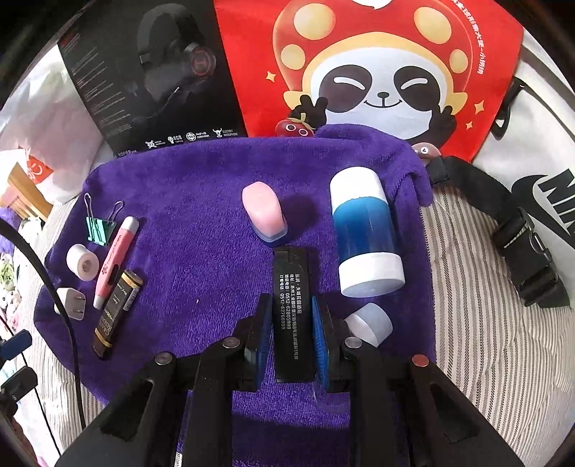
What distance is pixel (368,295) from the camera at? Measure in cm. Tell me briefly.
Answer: Depth: 11.4 centimeters.
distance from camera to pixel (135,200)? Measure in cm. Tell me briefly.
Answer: Looks like 18.3 centimeters.
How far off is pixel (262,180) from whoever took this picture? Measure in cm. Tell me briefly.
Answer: Approximately 16.9 centimeters.
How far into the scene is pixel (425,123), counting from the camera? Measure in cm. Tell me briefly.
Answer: 13.6 centimeters, roughly.
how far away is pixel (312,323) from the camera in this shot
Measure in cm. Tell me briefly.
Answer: Somewhere near 10.8 centimeters.
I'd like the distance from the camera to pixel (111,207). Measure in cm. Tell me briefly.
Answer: 18.4 centimeters.
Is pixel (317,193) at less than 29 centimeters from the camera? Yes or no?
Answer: Yes
